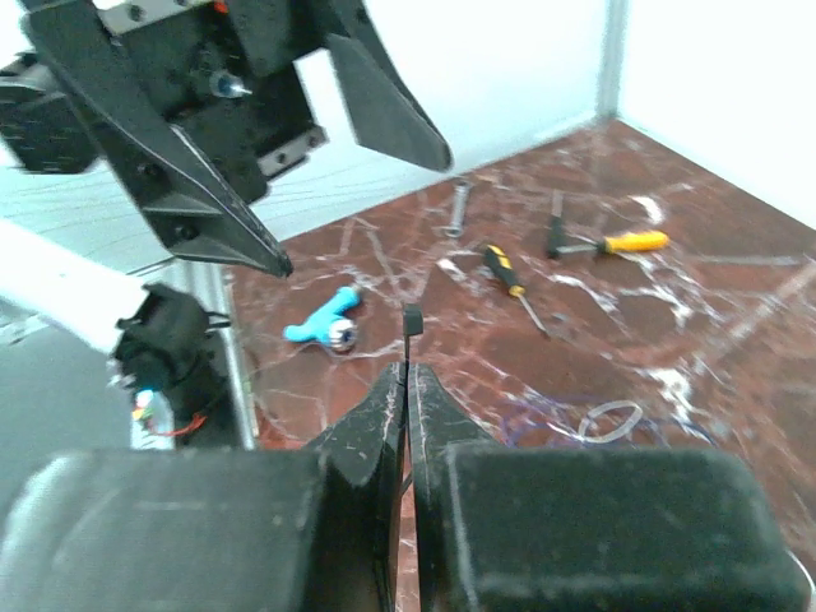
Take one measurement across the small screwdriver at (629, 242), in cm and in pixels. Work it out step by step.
True span ~ 13.4 cm
Endpoints: (558, 251), (668, 238)
Span in pixels = sqrt((668 - 558)**2 + (251 - 238)**2) = 111 px
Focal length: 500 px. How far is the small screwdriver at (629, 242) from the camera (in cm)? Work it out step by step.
Depth = focal length * true span / span in pixels = 500 * 13.4 / 111 = 60.4 cm
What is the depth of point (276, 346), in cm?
62.0
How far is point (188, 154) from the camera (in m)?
0.196
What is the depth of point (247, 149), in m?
0.248
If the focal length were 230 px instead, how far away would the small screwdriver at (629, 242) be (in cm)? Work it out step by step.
Depth = focal length * true span / span in pixels = 230 * 13.4 / 111 = 27.8 cm
